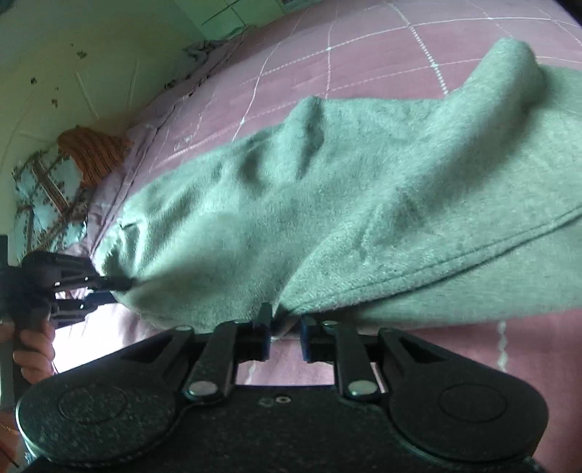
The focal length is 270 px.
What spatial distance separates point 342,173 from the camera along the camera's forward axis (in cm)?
19.6

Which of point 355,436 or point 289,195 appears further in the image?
point 289,195

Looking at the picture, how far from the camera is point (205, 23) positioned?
1.36 m

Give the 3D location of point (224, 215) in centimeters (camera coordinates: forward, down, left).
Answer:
(24.8, -3.1, 5.7)

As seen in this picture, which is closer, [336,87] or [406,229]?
[406,229]

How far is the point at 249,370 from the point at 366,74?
0.38 meters

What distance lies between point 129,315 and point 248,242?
0.21 m

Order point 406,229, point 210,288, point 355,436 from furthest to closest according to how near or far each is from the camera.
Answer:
point 210,288, point 406,229, point 355,436

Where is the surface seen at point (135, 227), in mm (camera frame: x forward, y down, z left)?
(325, -28, 202)

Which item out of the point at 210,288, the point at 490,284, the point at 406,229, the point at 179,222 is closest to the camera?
the point at 490,284

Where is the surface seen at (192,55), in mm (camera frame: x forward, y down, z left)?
(970, -897, 434)

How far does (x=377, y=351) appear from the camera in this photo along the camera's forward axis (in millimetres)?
84

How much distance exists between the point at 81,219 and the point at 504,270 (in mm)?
838

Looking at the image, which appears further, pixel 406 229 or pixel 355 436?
pixel 406 229

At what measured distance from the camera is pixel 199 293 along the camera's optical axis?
0.687 ft

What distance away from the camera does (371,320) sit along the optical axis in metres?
0.14

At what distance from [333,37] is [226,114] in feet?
0.90

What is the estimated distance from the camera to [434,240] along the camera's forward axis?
0.13 meters

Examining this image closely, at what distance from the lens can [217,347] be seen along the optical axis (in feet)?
0.25

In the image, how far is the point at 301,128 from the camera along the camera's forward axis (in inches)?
10.58

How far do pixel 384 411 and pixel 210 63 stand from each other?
49.68 inches

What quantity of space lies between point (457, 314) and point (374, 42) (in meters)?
0.44

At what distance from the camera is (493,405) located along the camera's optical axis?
1.59 inches
